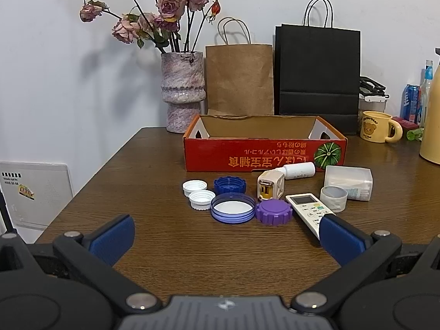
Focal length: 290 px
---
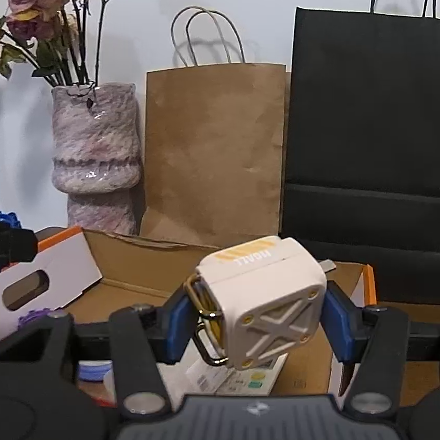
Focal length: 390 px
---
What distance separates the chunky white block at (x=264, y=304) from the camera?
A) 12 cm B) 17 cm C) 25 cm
A) 12 cm
